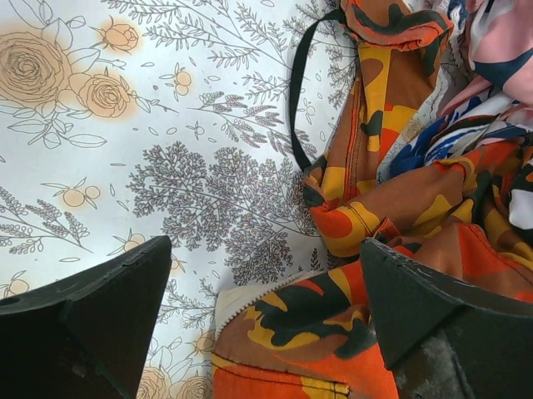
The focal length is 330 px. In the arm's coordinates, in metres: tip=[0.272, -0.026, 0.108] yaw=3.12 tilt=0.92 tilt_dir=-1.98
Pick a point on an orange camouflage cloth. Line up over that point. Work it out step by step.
Orange camouflage cloth: pixel (302, 344)
Where the gripper would land: (203, 223)
Error right in the picture ≈ 0.029 m
Error up in the picture ≈ -0.058 m
Picture right, in the arm's axes = (cos(yaw), sin(yaw)) = (cos(3.12), sin(3.12)) = (-1.000, 0.022)
Picture up, in the arm's axes = (-sin(yaw), cos(yaw)) = (-0.022, -1.000)
Move = error right × picture right + error up × picture up = 0.029 × (-1.000, 0.022) + (-0.058) × (-0.022, -1.000) = (-0.028, 0.059) m
Goal = tip + move = (0.272, -0.026) + (-0.028, 0.059) = (0.244, 0.033) m
Distance to move = √((-0.028)² + 0.059²) = 0.065 m
Lined up to begin with (within 0.02 m)? 0.065 ≥ 0.02, so no
